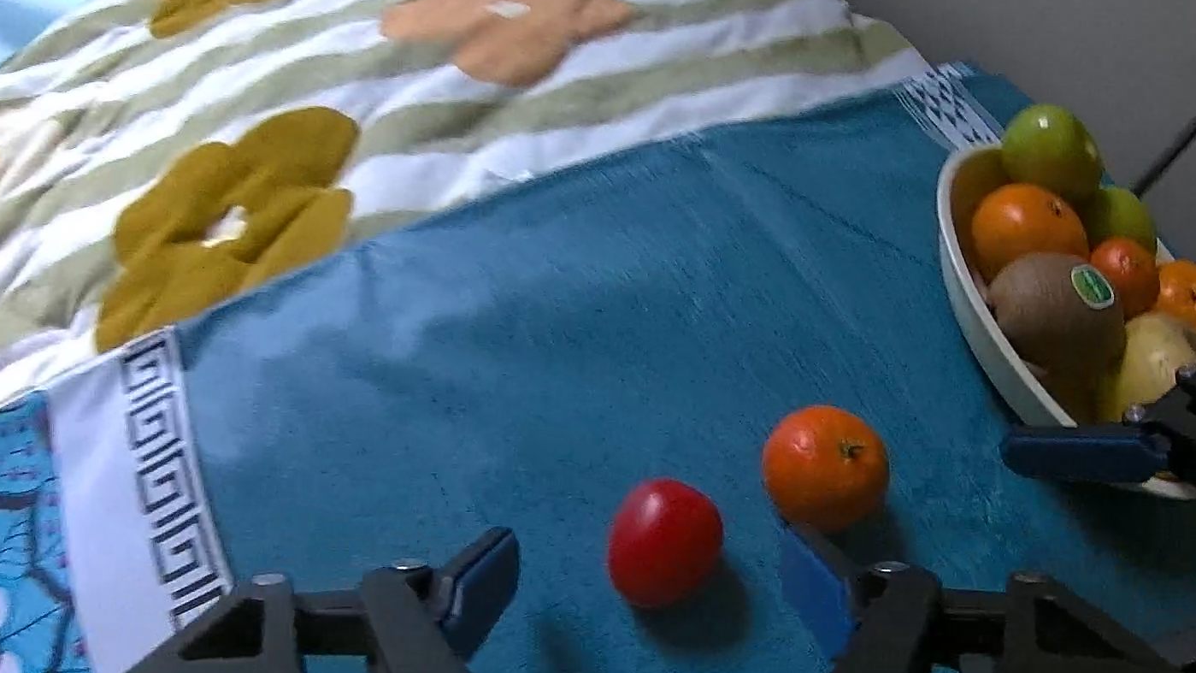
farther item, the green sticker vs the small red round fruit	the green sticker
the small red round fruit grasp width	3.0cm
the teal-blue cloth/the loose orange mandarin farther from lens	the teal-blue cloth
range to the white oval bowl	22.3cm
